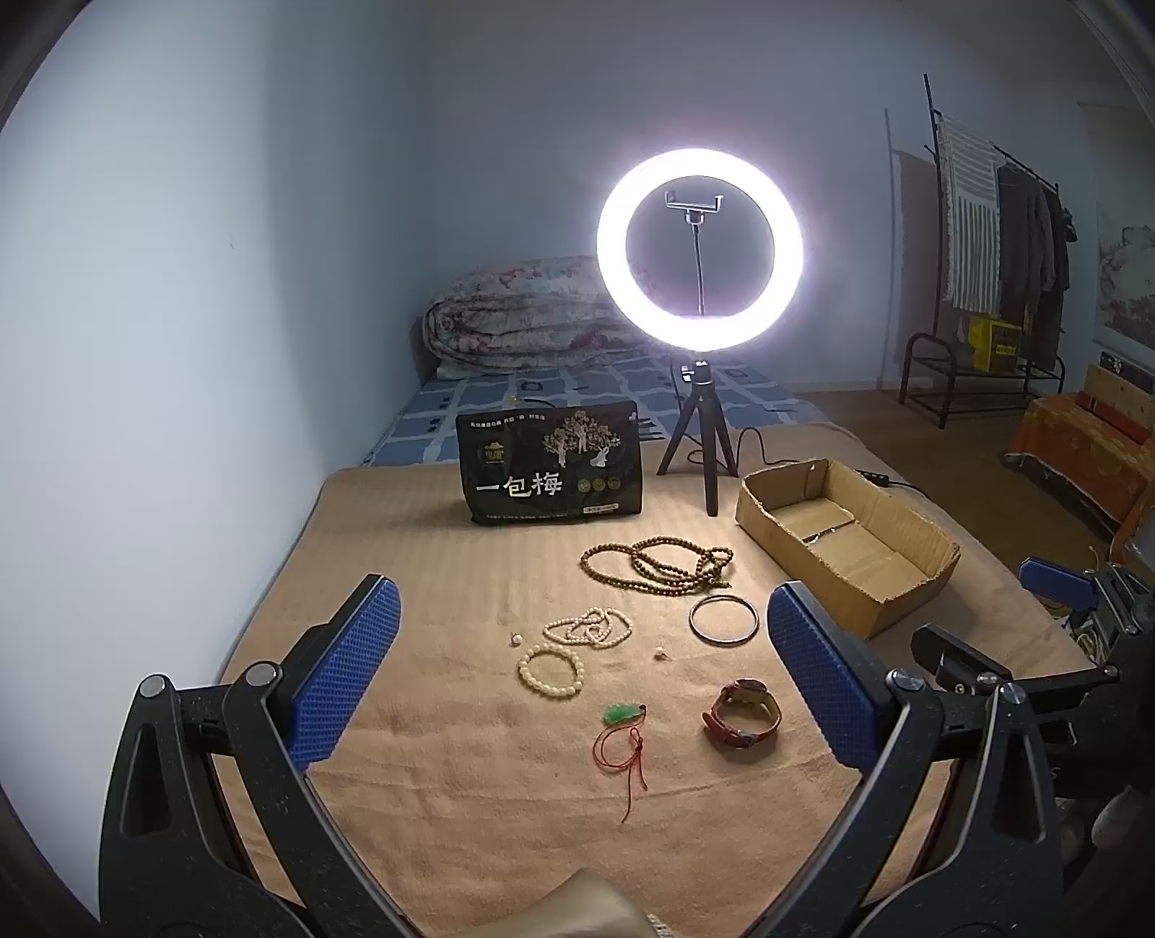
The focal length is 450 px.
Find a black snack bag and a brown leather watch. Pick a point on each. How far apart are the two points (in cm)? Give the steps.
Black snack bag: at (531, 464), depth ~ 58.1 cm
Brown leather watch: at (751, 692), depth ~ 31.6 cm
Offset in the image plane ~ 27.9 cm
Depth offset = 58.1 - 31.6 = 26.5 cm
Distance = sqrt(offset in the image plane**2 + depth offset**2) = sqrt(27.9**2 + 26.5**2) = 38.5 cm
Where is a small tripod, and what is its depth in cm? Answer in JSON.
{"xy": [704, 395], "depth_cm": 58.8}
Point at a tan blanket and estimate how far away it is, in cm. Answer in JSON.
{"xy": [463, 783], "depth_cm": 27.0}
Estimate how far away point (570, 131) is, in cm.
142.0
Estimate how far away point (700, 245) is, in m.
0.508
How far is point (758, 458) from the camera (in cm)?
72.2
